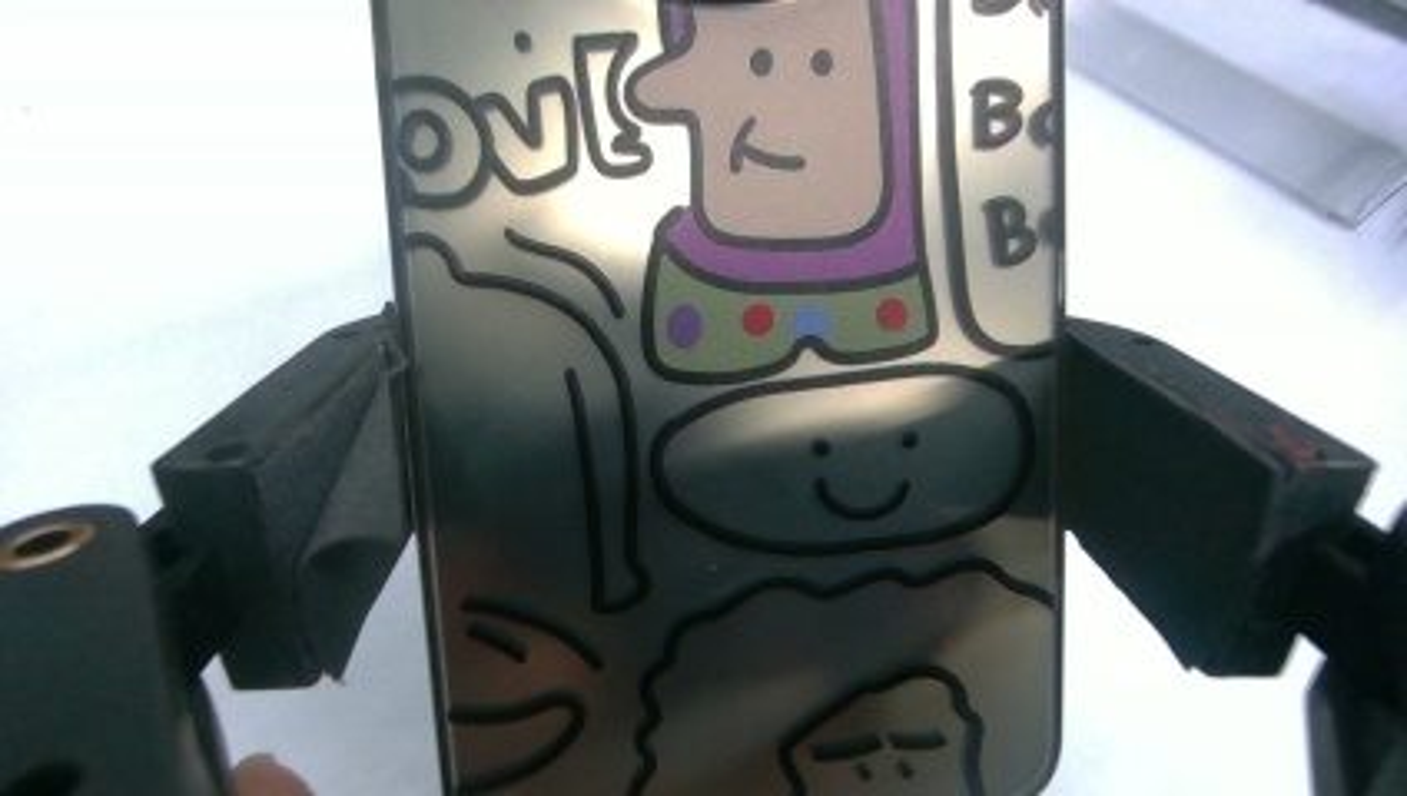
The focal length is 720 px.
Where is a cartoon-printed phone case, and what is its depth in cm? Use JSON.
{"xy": [725, 190], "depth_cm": 7.8}
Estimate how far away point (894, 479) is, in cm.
8.3
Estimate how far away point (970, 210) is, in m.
0.082
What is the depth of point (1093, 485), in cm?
8.4
